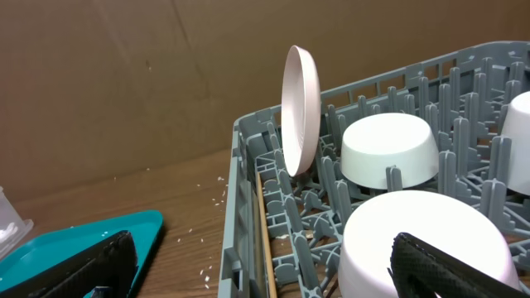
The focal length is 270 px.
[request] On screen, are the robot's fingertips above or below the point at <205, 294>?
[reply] above
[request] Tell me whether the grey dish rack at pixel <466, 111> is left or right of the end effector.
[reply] right
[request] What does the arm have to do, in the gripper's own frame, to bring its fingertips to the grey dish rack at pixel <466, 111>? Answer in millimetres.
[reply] right: 288mm; down: 39mm; forward: 297mm
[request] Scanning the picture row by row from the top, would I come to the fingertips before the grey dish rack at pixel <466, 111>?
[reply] no
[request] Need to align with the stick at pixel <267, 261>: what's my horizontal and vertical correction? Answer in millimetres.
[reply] right: 5mm; down: 151mm
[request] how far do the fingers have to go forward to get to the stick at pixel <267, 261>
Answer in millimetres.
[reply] 133mm
